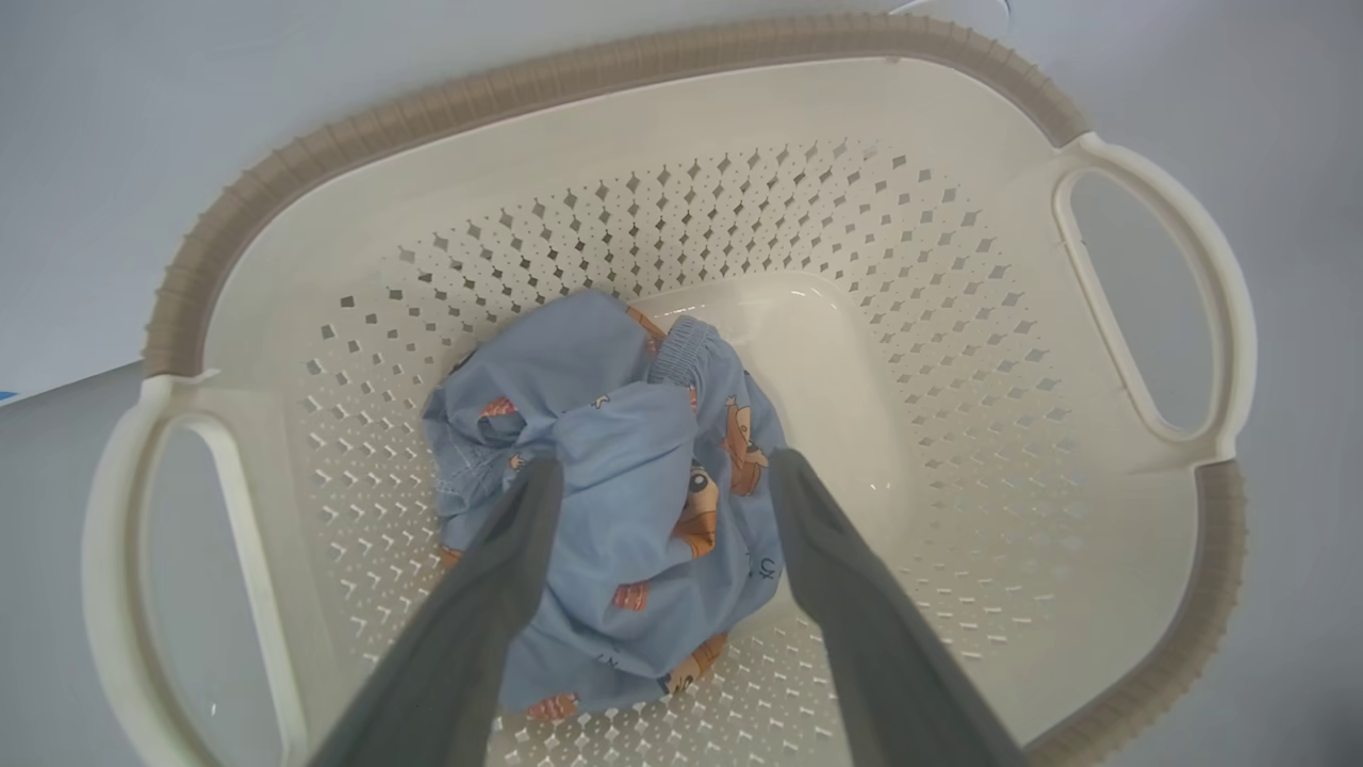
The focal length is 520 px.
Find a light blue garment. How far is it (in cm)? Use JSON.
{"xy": [593, 363], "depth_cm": 23.3}
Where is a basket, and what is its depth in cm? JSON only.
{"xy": [792, 179], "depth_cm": 22.3}
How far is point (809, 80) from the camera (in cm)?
17.4
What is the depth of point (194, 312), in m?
0.13
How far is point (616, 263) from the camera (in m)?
0.25
